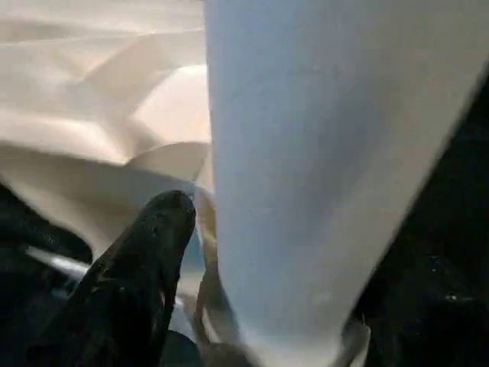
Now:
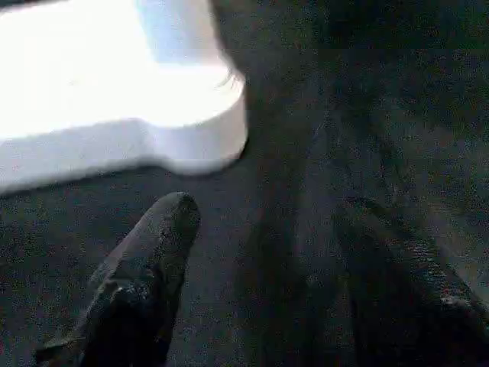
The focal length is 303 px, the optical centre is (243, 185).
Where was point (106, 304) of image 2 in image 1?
on the gripper
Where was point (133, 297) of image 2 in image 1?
on the gripper
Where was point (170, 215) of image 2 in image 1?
on the gripper
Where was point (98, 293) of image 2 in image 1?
on the gripper
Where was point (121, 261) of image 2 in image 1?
on the gripper
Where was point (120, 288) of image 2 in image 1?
on the gripper
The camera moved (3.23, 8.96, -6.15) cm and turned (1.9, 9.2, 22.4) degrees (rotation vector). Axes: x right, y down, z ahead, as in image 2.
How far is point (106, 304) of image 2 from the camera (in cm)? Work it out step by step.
In image 1: it moves with the camera, so can't triangulate
Estimated depth ≈ 6.0 cm
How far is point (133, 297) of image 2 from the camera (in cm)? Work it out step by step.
In image 1: it moves with the camera, so can't triangulate
Estimated depth ≈ 6.4 cm
